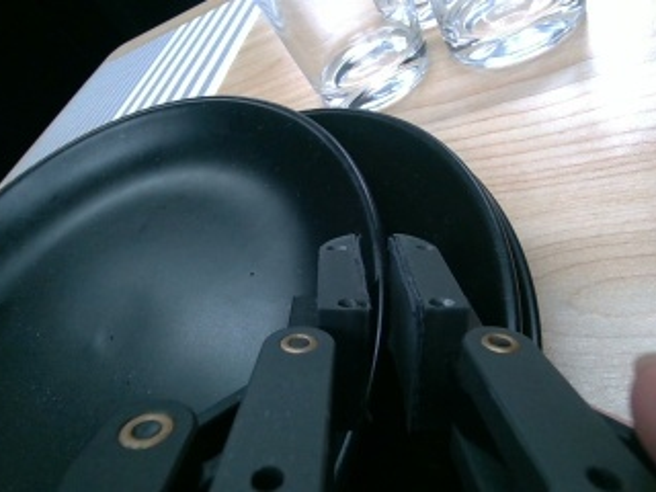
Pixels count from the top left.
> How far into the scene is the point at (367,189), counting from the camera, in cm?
approximately 11.7 cm
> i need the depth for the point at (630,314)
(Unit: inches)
approximately 4.7 in
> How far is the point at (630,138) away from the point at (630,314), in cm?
approximately 6.8 cm
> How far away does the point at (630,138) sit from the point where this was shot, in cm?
approximately 15.1 cm
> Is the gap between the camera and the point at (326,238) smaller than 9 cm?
no
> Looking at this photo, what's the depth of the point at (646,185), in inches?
approximately 5.4 in
